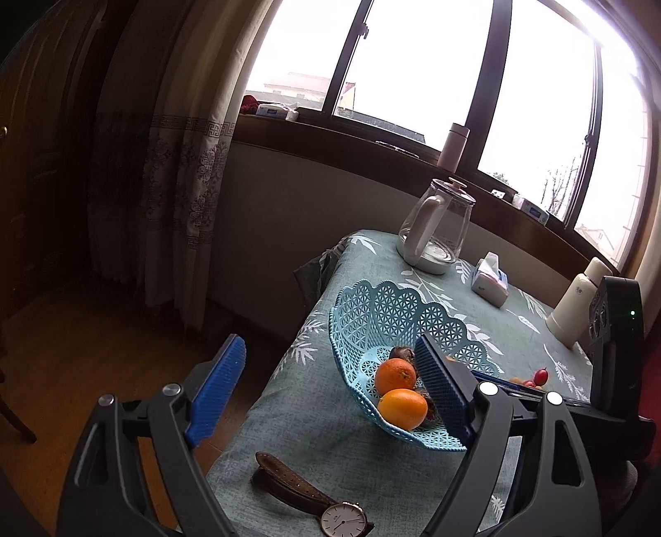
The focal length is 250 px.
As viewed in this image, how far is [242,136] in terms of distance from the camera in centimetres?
79.1

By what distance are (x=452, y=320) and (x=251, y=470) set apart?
28.8cm

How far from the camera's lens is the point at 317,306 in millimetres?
330

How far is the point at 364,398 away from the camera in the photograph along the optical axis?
149mm

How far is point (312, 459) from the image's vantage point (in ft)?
0.514

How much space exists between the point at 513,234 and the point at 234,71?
3.448 feet

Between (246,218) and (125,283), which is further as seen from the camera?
(125,283)

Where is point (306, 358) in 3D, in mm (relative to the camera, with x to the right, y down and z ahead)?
(-22, 88, 246)

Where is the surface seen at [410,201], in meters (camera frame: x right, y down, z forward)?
(0.256, -0.214, 0.741)

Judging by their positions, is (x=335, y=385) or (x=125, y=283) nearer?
(x=335, y=385)

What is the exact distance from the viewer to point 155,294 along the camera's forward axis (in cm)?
96.4

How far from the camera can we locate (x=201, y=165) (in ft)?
2.313

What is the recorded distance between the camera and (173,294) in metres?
1.031

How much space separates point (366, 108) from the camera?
79.3 cm

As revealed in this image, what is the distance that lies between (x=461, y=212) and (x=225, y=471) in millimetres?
575

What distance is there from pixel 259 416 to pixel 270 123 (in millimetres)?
854

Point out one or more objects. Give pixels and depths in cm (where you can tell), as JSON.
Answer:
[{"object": "brown-strapped wristwatch", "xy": [314, 496]}, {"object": "basket", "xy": [372, 314], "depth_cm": 29.5}, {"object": "white bottle", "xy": [578, 306]}]

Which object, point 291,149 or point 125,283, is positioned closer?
point 291,149
